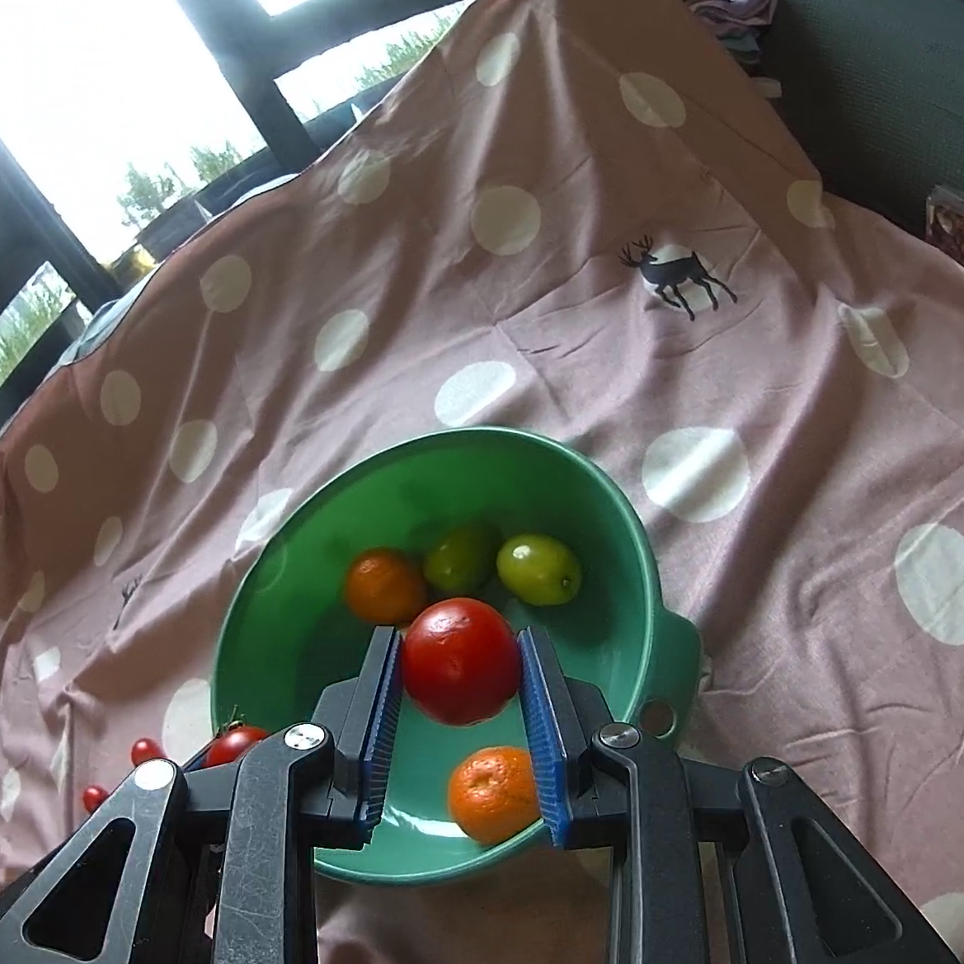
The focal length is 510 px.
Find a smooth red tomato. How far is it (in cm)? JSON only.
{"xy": [462, 653], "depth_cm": 10.9}
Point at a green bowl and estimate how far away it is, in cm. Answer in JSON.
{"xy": [292, 638], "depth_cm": 26.8}
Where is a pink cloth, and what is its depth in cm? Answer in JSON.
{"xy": [869, 467], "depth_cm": 22.2}
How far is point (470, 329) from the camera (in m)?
0.44
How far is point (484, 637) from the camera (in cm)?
11.1
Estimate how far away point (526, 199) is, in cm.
40.6
